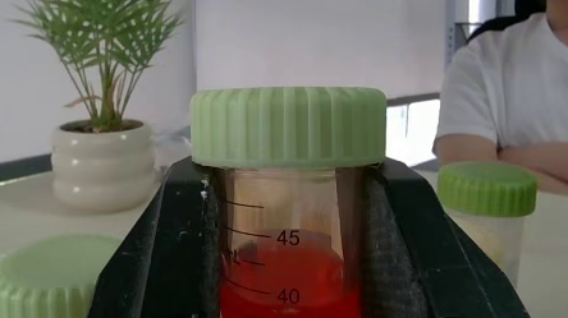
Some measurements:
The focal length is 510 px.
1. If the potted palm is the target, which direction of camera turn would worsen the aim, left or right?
Right
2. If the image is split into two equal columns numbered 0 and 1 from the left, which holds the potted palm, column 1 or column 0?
Column 0
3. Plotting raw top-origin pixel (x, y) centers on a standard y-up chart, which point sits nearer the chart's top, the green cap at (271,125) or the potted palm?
The green cap
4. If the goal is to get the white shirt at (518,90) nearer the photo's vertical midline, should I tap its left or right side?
Right
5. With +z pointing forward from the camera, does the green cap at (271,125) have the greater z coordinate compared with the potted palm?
No
